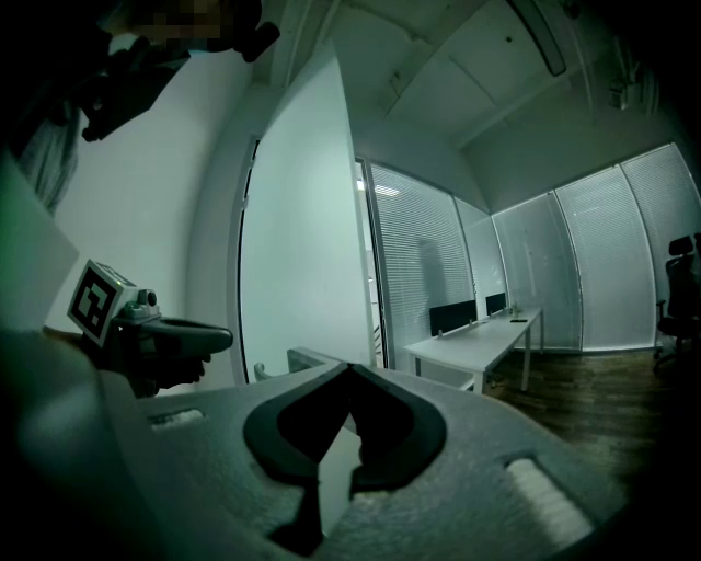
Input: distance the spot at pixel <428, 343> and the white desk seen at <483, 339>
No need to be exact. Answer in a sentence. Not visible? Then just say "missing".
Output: The spot at pixel <428, 343> and the white desk seen at <483, 339> sit about 41 cm from each other.
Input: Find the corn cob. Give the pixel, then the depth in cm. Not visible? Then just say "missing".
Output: missing
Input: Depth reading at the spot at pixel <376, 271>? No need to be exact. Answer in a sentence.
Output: By my estimate, the spot at pixel <376, 271> is 114 cm from the camera.
